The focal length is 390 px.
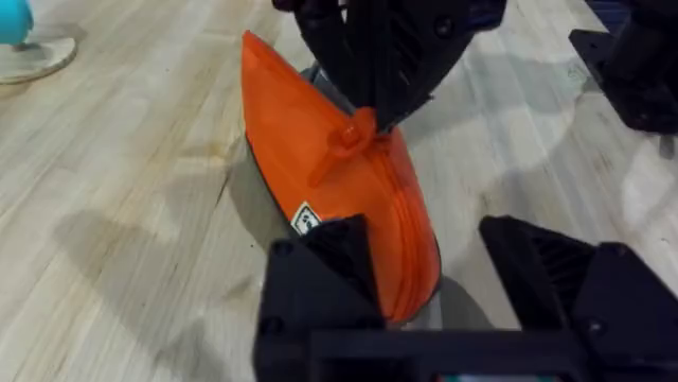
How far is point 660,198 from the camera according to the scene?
1.086 feet

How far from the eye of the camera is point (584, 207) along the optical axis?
318mm

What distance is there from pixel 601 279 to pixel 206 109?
1.088 feet

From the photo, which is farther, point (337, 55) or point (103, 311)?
point (103, 311)

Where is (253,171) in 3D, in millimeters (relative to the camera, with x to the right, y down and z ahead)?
(-68, -19, 317)

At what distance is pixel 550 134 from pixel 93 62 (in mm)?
469

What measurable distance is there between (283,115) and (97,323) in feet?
0.542

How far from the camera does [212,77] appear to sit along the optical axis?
0.397 meters

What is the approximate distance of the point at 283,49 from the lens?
1.461 ft

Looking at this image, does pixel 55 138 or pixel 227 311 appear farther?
pixel 55 138

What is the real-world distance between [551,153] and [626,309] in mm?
267

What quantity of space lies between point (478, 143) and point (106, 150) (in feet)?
1.070

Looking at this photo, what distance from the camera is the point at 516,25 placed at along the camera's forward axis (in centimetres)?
53.2

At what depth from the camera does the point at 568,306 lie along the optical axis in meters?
0.134

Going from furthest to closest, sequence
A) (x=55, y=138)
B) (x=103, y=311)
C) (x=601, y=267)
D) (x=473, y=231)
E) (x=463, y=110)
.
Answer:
1. (x=463, y=110)
2. (x=55, y=138)
3. (x=473, y=231)
4. (x=103, y=311)
5. (x=601, y=267)

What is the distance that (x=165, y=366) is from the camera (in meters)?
0.216

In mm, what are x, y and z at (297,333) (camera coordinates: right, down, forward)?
(-12, 42, 116)

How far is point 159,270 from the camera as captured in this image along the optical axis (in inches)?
9.98

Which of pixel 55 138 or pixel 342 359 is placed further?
pixel 55 138

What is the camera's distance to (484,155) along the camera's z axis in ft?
1.153

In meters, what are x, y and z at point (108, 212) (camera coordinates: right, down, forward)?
(-0.165, 0.013, 0.280)

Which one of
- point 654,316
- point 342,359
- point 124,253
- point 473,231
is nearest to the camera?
point 342,359

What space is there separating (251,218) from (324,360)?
19.6cm
